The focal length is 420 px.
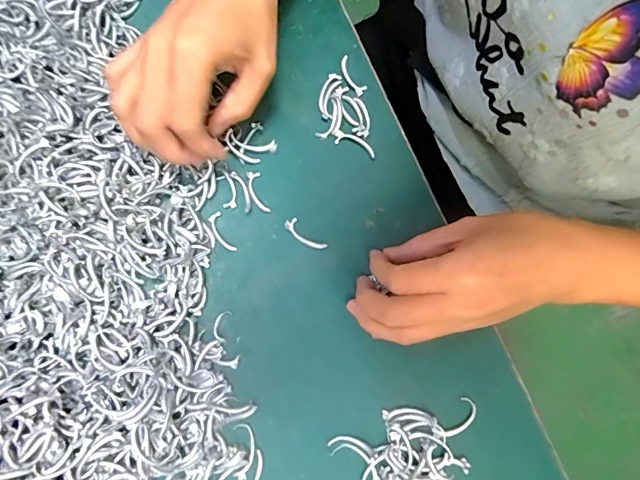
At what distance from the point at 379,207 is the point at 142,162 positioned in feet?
0.537

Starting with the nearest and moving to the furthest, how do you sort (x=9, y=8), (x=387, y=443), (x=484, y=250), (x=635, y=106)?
1. (x=635, y=106)
2. (x=484, y=250)
3. (x=387, y=443)
4. (x=9, y=8)

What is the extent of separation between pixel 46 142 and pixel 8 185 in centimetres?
4.6

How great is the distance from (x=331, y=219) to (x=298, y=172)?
0.041 meters

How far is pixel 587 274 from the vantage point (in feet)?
0.766

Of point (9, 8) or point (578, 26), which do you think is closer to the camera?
point (578, 26)

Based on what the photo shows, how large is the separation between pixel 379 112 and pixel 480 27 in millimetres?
81

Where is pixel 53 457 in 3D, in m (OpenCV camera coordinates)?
(-0.149, 0.122, 0.244)

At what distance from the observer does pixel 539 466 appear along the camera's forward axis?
0.815 feet

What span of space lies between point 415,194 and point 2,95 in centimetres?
28.2

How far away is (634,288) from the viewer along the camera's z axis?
243 mm

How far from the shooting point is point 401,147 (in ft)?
0.958

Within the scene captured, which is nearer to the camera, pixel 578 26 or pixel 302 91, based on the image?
pixel 578 26

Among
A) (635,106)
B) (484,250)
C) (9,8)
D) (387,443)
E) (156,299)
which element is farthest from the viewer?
(9,8)

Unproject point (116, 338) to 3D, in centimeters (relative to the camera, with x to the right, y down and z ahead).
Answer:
(-13.0, 6.3, 27.6)

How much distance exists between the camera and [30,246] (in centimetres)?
29.2

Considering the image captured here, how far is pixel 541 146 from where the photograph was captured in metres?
0.243

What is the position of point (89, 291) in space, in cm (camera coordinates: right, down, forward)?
(-14.6, 3.3, 27.6)

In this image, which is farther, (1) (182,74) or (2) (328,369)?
(2) (328,369)

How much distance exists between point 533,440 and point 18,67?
41.9 centimetres

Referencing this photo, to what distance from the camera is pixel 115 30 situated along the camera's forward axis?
12.64 inches

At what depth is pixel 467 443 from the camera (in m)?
0.252

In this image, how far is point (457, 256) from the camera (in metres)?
0.221
